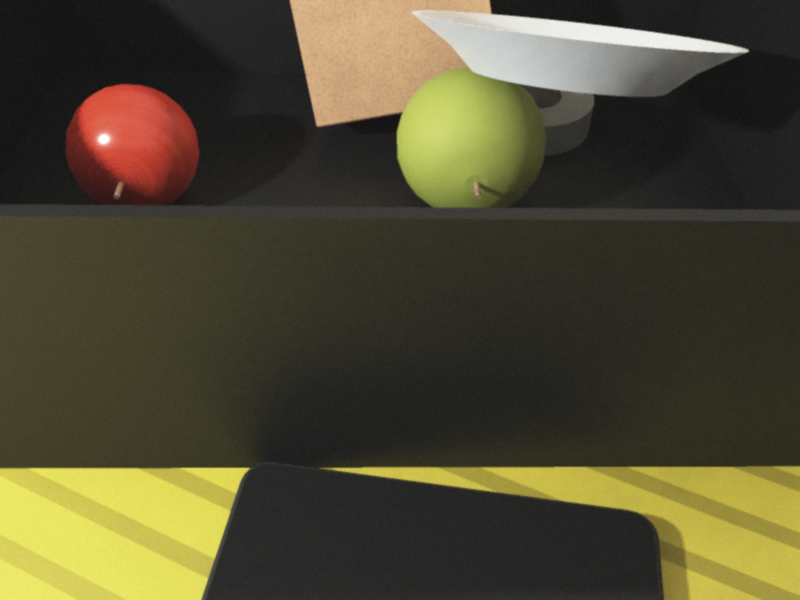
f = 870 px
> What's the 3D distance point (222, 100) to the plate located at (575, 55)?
259 millimetres
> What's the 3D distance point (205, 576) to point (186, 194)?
216 millimetres
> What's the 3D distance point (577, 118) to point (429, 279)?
246 millimetres
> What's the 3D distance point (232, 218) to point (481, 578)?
144 millimetres
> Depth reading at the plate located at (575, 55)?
320 millimetres
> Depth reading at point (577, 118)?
473 millimetres
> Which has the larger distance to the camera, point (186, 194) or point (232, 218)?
point (186, 194)
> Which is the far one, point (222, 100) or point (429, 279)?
point (222, 100)
